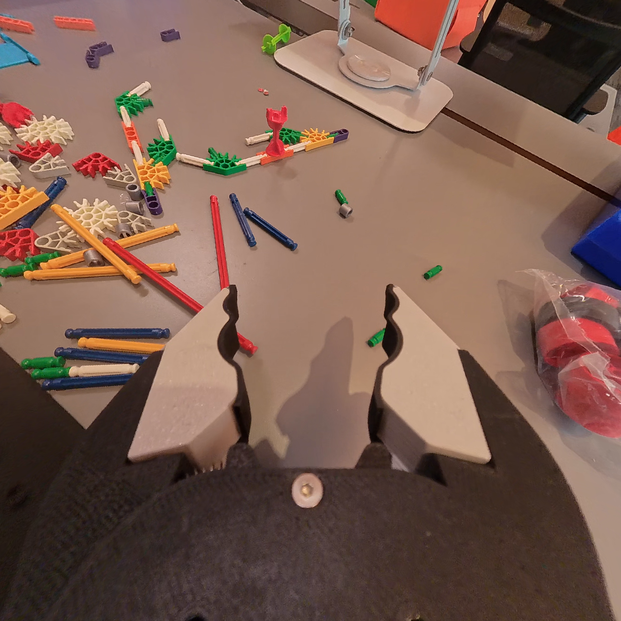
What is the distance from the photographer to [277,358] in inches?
6.75

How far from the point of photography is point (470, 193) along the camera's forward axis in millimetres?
285

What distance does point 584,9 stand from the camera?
774mm

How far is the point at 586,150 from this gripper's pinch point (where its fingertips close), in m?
0.50

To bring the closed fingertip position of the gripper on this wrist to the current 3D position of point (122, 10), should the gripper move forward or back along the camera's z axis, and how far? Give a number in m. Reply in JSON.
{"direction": "forward", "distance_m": 0.188}

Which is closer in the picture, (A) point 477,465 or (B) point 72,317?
(A) point 477,465

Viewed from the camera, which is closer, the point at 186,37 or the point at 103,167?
the point at 103,167

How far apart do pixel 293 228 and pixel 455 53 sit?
178.8cm

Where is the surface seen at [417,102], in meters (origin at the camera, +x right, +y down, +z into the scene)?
(0.144, -0.279, 0.350)

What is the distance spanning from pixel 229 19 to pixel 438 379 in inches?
22.01

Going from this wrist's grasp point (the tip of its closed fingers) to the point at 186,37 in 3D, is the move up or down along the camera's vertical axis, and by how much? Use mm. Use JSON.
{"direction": "up", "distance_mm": 339}

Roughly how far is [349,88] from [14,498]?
46.5 centimetres

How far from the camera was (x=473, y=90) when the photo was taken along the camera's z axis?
404 mm

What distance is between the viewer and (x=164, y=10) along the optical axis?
0.36 meters

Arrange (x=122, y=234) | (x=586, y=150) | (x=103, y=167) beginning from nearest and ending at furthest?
(x=122, y=234)
(x=103, y=167)
(x=586, y=150)

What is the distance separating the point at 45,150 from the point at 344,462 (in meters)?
0.33

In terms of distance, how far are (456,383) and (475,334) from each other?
0.15m

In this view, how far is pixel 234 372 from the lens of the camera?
3.11 inches

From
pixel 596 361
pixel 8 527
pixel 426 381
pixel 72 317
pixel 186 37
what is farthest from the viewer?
pixel 186 37

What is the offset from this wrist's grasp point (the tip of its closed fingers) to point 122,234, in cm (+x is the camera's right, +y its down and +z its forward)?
(-13.6, -4.0, 3.6)

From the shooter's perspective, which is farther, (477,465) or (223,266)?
(223,266)

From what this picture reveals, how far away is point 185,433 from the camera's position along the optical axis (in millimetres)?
63

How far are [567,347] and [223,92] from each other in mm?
404

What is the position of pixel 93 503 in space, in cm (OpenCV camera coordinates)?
(-4.2, 3.8, 5.1)

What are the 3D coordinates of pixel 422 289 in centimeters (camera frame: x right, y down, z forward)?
(9.3, -1.8, 21.6)

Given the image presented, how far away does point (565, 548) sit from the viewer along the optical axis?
46mm

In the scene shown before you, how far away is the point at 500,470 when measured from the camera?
0.185 feet
